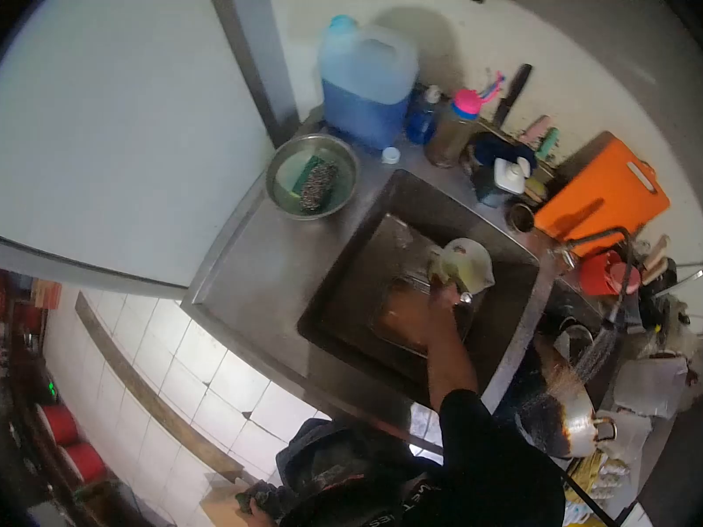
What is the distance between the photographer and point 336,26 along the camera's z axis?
1.131 ft

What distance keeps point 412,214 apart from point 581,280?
1.781ft

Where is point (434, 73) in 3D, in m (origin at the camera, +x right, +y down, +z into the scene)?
(0.204, -0.480, 0.529)

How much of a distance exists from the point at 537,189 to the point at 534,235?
0.124 metres

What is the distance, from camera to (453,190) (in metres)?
0.618

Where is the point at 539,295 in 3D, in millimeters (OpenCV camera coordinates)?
(478, 80, 562)

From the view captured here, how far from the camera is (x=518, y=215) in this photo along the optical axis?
1.888 ft

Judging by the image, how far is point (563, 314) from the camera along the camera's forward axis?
66.6 centimetres

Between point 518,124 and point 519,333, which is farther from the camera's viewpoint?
point 519,333

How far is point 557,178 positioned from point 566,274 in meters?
0.255

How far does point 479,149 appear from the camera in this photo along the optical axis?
0.540 meters

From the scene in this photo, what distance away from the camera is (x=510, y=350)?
0.540m

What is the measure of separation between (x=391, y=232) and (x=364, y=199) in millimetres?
325

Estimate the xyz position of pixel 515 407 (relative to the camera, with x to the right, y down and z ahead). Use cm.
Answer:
(39.9, 35.3, 49.9)

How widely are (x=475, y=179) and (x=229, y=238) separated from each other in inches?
23.80

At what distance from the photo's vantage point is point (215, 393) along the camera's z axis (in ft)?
4.203

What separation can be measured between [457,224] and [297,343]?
50.9 cm

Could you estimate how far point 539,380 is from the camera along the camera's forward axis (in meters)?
0.482

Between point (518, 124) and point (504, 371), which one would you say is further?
point (504, 371)

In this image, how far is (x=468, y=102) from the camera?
0.401 meters
